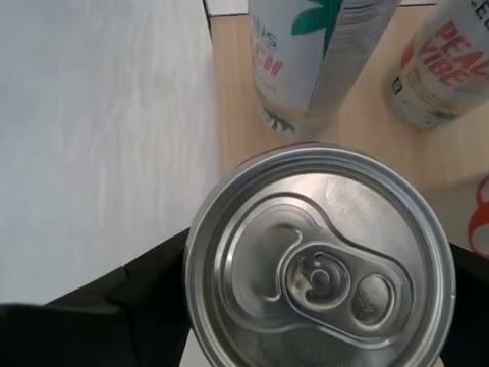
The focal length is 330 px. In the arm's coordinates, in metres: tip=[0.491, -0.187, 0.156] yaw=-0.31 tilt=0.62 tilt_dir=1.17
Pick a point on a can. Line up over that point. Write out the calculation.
Can: at (319, 267)
Where the gripper would land: (309, 241)
Gap right in the picture ≈ -0.002 m
Gap up in the picture ≈ -0.009 m
Picture right, in the arm's axes = (cos(yaw), sin(yaw)) = (cos(-0.31), sin(-0.31)) = (0.952, -0.305)
Picture up, in the arm's axes = (-sin(yaw), cos(yaw)) = (0.305, 0.952)
Move = gap right · picture right + gap up · picture up = -0.002 · (0.952, -0.305) + (-0.009) · (0.305, 0.952) = (-0.005, -0.008) m
Target = tip + move = (0.491, -0.187) + (-0.005, -0.008) = (0.486, -0.195) m
Distance to move = √((-0.005)² + (-0.008)²) = 0.009 m
Lined up before the move (within 0.02 m)? 0.009 < 0.02, so yes
